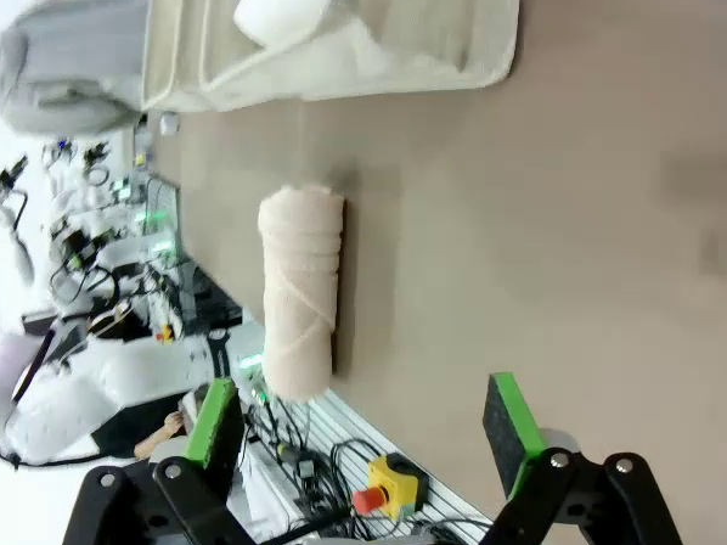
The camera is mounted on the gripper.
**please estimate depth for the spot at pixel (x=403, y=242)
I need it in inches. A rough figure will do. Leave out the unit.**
14

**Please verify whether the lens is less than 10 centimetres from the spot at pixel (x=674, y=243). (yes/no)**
no

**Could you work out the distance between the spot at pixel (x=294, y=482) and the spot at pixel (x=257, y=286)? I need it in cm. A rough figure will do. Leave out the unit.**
63

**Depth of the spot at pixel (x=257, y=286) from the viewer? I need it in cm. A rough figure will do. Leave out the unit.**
64

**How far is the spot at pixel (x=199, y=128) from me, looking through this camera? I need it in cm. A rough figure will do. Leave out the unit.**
80

